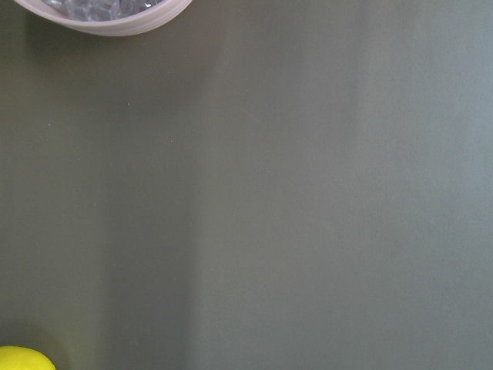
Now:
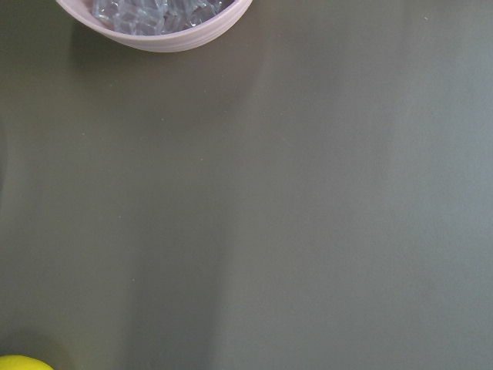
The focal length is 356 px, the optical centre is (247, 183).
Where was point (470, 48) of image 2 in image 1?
[426, 12]
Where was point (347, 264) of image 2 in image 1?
[320, 232]
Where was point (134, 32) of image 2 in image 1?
[89, 17]
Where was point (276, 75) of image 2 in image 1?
[239, 52]
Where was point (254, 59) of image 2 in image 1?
[215, 37]
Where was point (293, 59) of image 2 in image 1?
[254, 34]
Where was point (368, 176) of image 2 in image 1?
[335, 146]
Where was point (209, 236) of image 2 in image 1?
[186, 216]
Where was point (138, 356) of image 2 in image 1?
[127, 335]
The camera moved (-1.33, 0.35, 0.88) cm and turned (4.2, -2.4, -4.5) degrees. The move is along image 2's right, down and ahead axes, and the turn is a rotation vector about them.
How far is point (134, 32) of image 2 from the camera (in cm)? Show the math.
Match in image 1: (89, 17)
Lens distortion: small
Without the rotation = (89, 17) rotated by (-4.2, 2.4, 4.5) degrees = (123, 40)
Parallax in x = 123 - 134 = -11 px
Pixels from centre = 123 - 247 = -124 px
Depth = (focal length * move right - pixels from centre * move ahead) / parallax = (356 * (-1.33) - (-124) * 0.88) / (-11) = (-473.48 - (-109.12)) / (-11) = -364.36 / (-11) = 33.1 cm
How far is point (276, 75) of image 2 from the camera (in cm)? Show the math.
Match in image 1: (239, 52)
Lens distortion: small
Without the rotation = (239, 52) rotated by (-4.2, 2.4, 4.5) degrees = (263, 81)
Parallax in x = 263 - 276 = -13 px
Pixels from centre = 263 - 247 = 16 px
Depth = (focal length * move right - pixels from centre * move ahead) / parallax = (356 * (-1.33) - 16 * 0.88) / (-13) = (-473.48 - 14.08) / (-13) = -487.56 / (-13) = 37.5 cm
